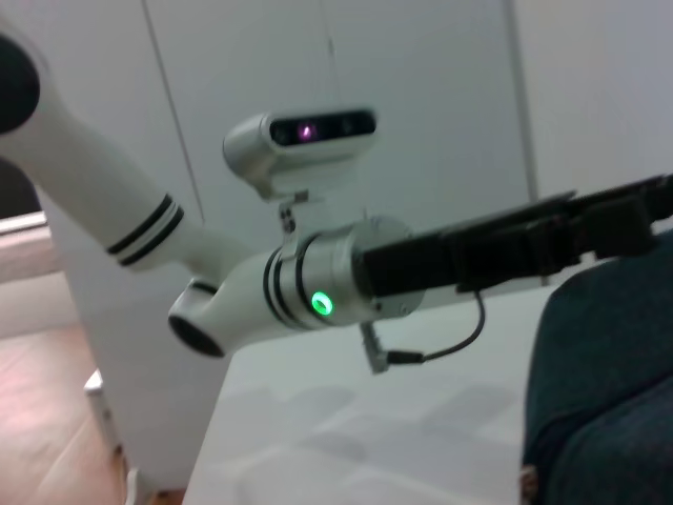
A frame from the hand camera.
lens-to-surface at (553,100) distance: 109.4 cm
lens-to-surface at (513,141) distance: 126.7 cm
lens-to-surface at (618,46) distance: 83.4 cm
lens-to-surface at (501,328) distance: 66.5 cm
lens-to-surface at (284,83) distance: 126.8 cm
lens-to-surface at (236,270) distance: 42.6 cm
